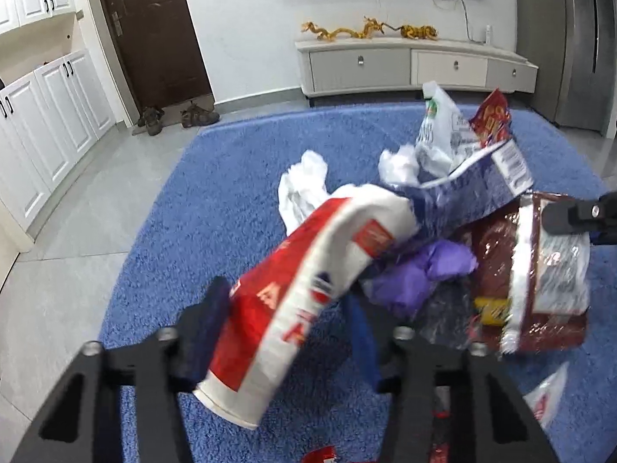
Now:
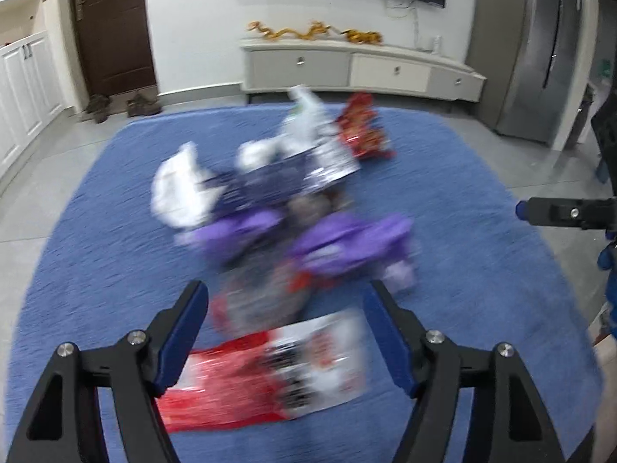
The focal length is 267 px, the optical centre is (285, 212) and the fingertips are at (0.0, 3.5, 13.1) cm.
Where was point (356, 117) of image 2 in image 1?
[489, 120]
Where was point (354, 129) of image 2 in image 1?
[489, 133]
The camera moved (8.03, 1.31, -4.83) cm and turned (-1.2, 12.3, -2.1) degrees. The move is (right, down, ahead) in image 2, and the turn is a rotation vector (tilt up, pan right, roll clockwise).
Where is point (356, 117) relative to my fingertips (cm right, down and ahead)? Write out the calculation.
Same point in image 1: (489, 120)
Lens distortion: too large to triangulate
Depth by eye ≈ 31.1 cm
Right of the camera ≈ 8.9 cm
Down from the camera ≈ -11.9 cm
From the fingertips = (right, down, depth) − fingertips = (8.9, -11.9, 31.1) − (0.0, 3.5, 13.1) = (8.9, -15.4, 18.0) cm
Would closing now pinch that exact spot? no
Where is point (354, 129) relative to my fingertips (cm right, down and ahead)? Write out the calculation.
Same point in image 1: (489, 133)
Lens distortion: too large to triangulate
Depth by eye ≈ 30.9 cm
Right of the camera ≈ 8.5 cm
Down from the camera ≈ -10.3 cm
From the fingertips = (right, down, depth) − fingertips = (8.5, -10.3, 30.9) − (0.0, 3.5, 13.1) = (8.5, -13.8, 17.8) cm
Would closing now pinch that exact spot? no
